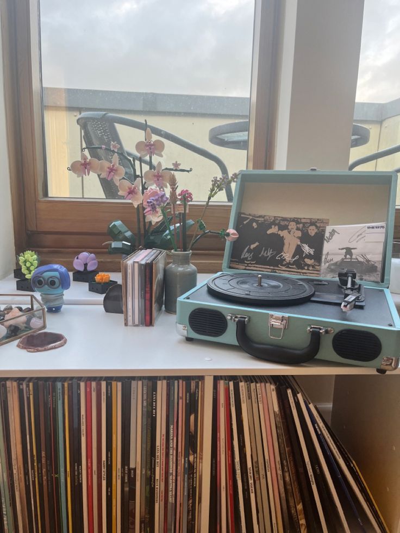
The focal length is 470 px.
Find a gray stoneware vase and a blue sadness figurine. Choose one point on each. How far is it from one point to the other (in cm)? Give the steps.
Gray stoneware vase: pixel (178, 278), depth: about 87.2 cm
Blue sadness figurine: pixel (51, 285), depth: about 86.1 cm
Gap in the image plane: about 23.5 cm
Depth gap = 87.2 - 86.1 = 1.1 cm
Total distance = sqrt(gap in the image plane^2 + depth gap^2) = sqrt(23.5^2 + 1.1^2) = 23.5 cm
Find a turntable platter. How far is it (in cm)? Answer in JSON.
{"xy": [260, 289], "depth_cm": 80.7}
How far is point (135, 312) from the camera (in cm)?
83.6
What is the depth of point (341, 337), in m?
0.70
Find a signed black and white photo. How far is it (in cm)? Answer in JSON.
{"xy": [279, 244], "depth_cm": 96.8}
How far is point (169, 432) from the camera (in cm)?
79.1
